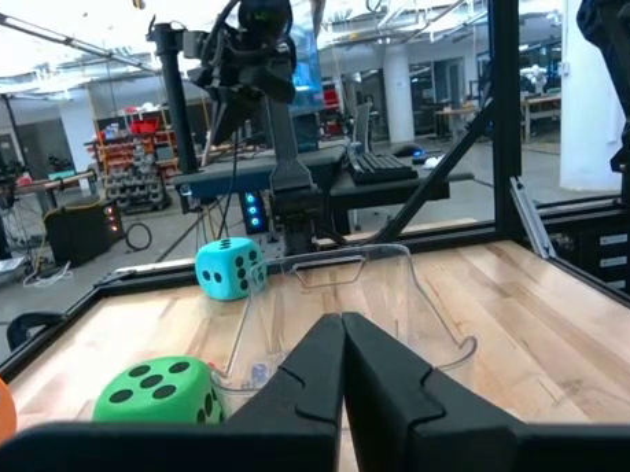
A helper must lay a rope straight from the camera to one object. Which requires the shortest rope, the teal die seen at (225, 261) or the bright green die seen at (162, 391)?
the bright green die
Suppose the image is mirrored top-to-bottom; is the teal die seen at (225, 261) then positioned lower in it than the bright green die seen at (162, 391)?
yes
A laser rangefinder at the camera fires one pulse that strikes both the teal die seen at (225, 261) and the bright green die seen at (162, 391). Does the reflection off the teal die seen at (225, 261) come back later?
yes
